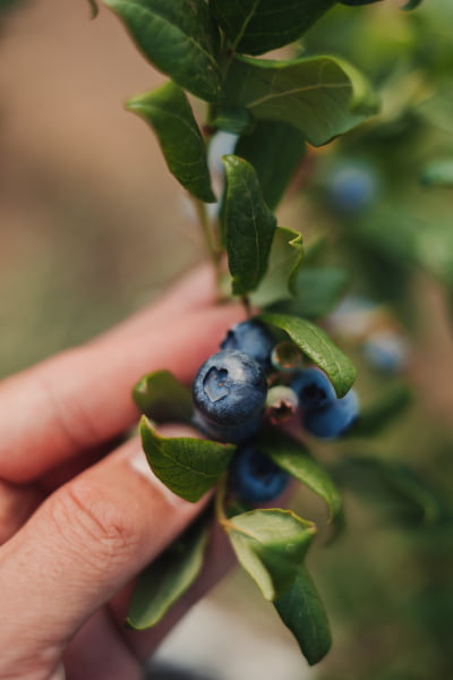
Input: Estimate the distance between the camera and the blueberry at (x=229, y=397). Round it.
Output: Roughly 18 cm
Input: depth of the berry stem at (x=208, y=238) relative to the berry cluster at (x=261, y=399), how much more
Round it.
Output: Roughly 3 cm
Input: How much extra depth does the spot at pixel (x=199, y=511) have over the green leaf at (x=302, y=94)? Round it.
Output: Roughly 4 cm
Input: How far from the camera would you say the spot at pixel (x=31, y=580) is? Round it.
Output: Roughly 19 cm
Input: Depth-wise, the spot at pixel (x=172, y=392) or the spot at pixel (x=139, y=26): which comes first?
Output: The spot at pixel (x=139, y=26)
